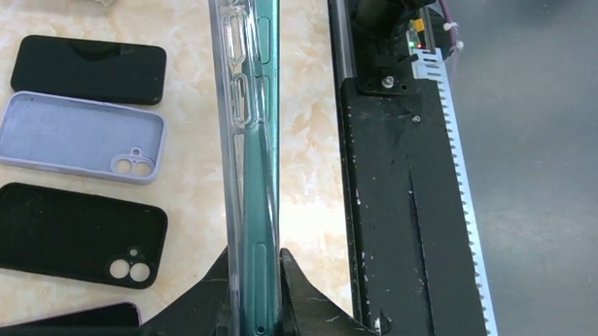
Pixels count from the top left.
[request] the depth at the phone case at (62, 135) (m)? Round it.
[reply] It's 0.40 m away.
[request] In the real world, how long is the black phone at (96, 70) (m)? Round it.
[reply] around 0.15 m
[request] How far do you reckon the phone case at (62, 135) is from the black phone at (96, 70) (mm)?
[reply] 80 mm
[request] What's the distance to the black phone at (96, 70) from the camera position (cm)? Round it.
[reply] Estimated at 43 cm.
